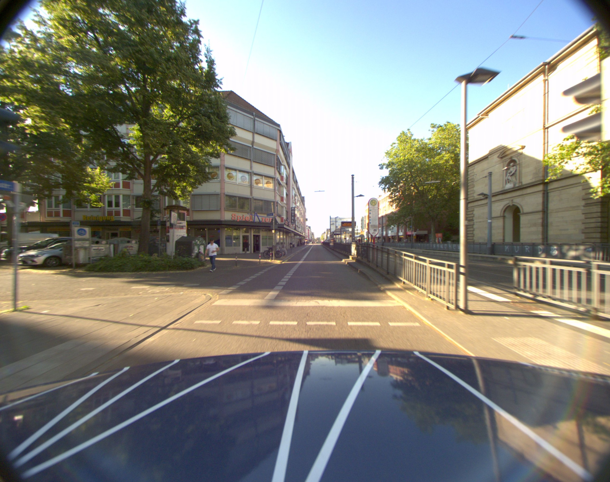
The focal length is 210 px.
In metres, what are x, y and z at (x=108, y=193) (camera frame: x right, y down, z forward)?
(-20.97, -5.26, 22.77)

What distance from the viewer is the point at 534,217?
61.1 ft

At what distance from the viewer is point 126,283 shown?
8394 millimetres

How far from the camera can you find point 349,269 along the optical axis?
1130 cm

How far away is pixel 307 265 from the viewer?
13579mm

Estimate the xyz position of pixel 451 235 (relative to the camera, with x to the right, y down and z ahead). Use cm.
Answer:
(2939, -153, 4325)

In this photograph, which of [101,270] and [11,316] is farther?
[101,270]

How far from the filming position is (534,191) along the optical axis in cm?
1850

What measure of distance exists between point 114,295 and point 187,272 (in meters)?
4.65

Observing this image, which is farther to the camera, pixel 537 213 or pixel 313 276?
pixel 537 213

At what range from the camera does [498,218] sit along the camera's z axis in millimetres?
22281

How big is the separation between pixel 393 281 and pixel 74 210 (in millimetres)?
33047

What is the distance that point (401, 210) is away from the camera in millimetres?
39511

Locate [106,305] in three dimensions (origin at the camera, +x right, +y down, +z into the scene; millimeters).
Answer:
(-5121, 1592, 5504)

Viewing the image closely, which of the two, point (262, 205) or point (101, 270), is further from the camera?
point (262, 205)

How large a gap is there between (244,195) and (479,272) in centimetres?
2188

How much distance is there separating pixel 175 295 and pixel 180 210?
11438 mm

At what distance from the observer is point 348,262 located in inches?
554

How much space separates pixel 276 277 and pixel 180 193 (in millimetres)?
11212

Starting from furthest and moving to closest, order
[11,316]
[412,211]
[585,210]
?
[412,211]
[585,210]
[11,316]

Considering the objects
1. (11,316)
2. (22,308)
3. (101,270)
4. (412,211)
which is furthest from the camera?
(412,211)

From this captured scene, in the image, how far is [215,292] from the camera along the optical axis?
6.87 metres

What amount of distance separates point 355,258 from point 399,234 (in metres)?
53.1
